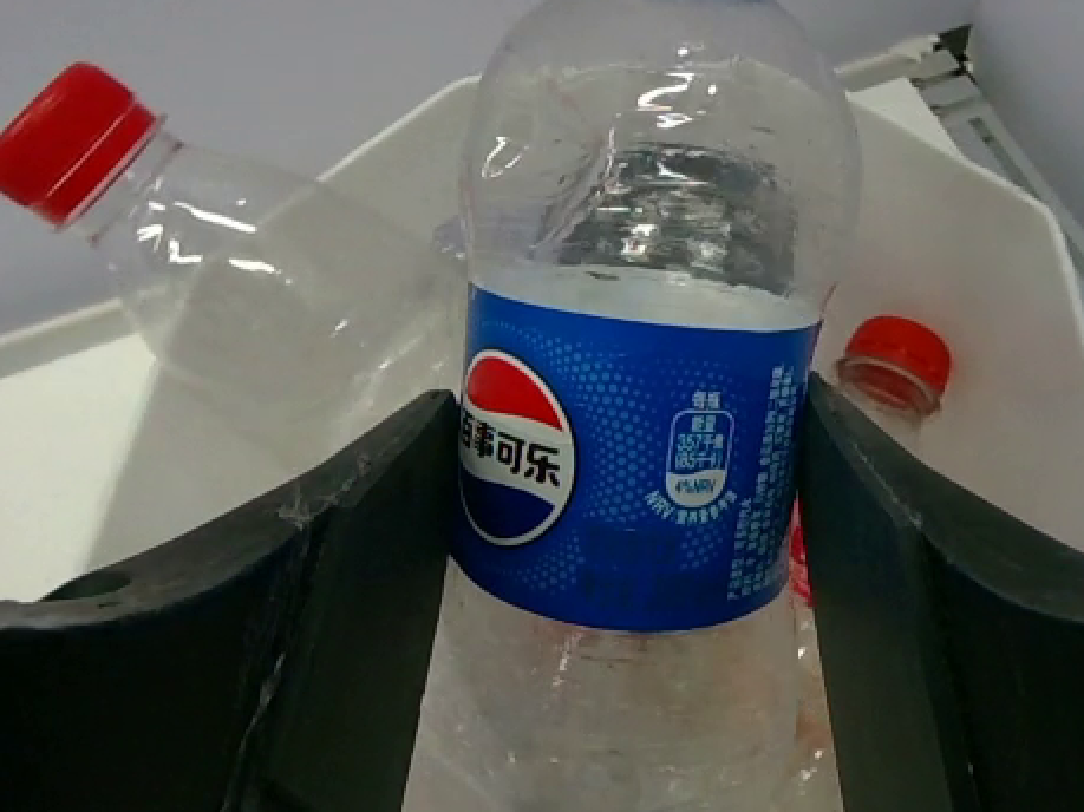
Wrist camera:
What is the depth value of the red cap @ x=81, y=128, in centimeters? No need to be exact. Close to 17 centimeters.
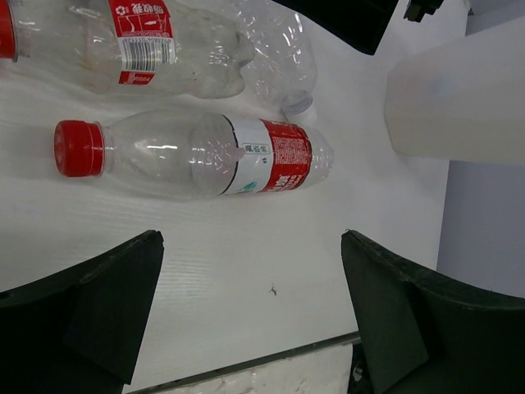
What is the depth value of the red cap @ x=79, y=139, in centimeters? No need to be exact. Close to 17 centimeters.
